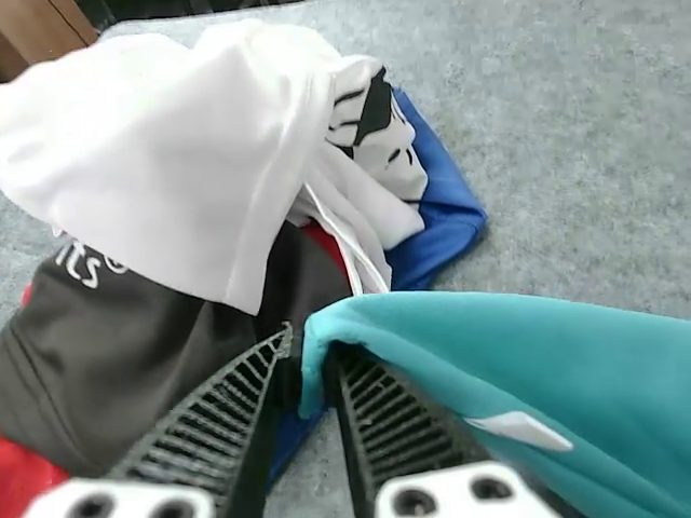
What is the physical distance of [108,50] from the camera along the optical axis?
7.28 inches

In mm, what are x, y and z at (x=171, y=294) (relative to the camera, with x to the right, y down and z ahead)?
(-56, 13, 169)

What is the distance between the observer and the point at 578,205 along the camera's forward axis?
0.25 meters

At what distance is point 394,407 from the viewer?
98 mm

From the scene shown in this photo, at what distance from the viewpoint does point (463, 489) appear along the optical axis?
73 millimetres

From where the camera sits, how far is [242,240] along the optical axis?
0.18m

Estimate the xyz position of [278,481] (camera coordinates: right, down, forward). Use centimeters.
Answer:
(-2.3, 9.5, 20.5)

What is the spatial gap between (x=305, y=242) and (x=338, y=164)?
44 mm

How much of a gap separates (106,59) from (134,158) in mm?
48

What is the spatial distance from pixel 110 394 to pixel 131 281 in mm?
40

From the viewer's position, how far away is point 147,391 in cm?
16.9

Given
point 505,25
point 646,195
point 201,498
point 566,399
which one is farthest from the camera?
point 505,25

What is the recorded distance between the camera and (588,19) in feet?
1.08

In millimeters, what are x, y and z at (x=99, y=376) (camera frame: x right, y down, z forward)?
(-80, 42, 170)

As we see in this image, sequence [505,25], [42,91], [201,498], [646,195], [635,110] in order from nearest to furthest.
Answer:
[201,498] → [42,91] → [646,195] → [635,110] → [505,25]

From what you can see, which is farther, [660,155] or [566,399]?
[660,155]

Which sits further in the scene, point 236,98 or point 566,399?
point 236,98

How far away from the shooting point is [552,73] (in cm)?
30.6

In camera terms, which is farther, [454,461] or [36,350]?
[36,350]

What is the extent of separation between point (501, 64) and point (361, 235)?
0.592ft

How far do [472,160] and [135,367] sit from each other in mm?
207

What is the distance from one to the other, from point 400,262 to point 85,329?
0.14 meters

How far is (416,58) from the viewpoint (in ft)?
1.15
